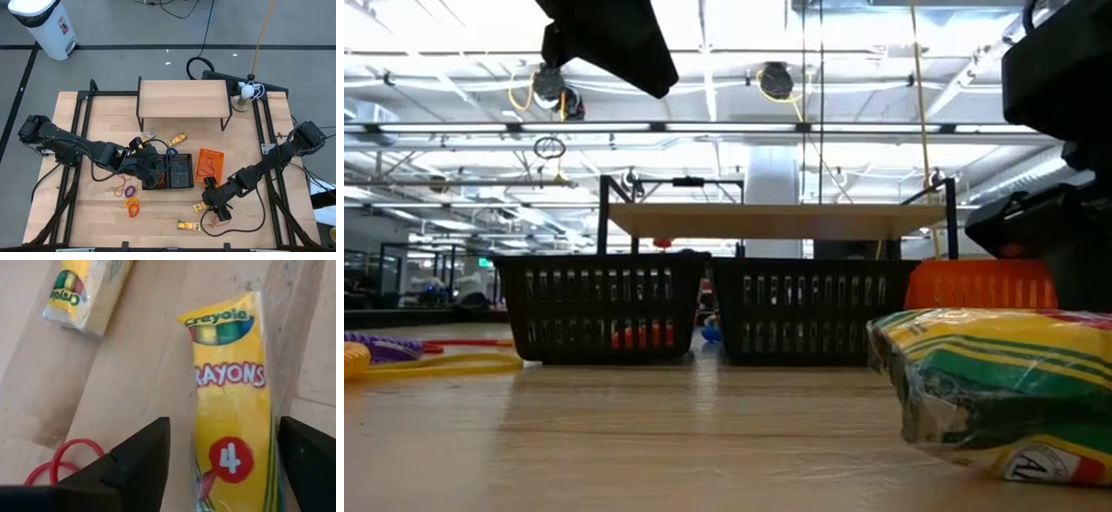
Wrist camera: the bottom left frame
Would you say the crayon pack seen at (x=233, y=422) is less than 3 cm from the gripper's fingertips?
yes
